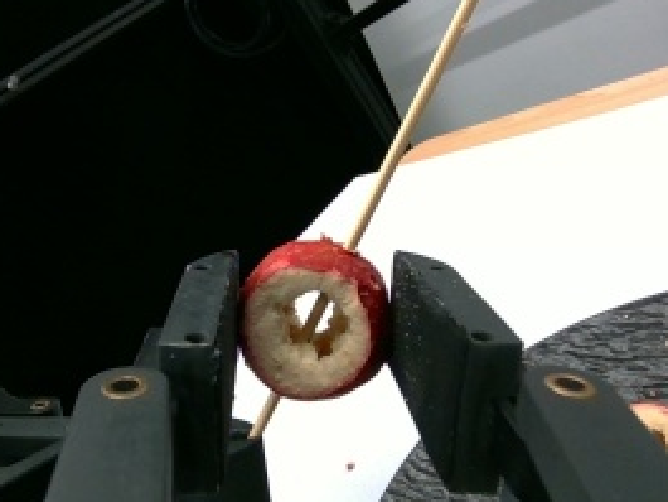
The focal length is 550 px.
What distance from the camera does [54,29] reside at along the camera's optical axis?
3.580 ft

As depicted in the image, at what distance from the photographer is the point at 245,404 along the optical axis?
0.340 m

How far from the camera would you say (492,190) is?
396mm

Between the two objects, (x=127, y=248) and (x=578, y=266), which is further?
(x=127, y=248)

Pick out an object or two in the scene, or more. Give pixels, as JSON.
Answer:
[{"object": "skewer", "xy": [427, 84]}, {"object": "cored red fruit", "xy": [316, 319]}]

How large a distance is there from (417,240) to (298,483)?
0.201 meters

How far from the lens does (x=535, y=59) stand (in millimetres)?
1492

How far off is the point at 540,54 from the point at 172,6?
932mm

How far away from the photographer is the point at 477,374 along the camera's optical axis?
7.3 cm

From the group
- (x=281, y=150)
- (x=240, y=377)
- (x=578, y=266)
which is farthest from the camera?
(x=281, y=150)

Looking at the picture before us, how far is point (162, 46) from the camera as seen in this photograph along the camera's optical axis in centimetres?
125.5

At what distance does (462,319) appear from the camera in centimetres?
7.7

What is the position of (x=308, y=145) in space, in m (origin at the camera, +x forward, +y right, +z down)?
(1.499, -0.073, -0.287)

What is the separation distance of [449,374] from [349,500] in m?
0.175

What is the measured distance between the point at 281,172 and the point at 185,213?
29.5 centimetres

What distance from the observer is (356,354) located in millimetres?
96

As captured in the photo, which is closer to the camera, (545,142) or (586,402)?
(586,402)

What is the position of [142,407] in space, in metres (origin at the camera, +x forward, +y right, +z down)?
(0.061, -0.022, 0.018)
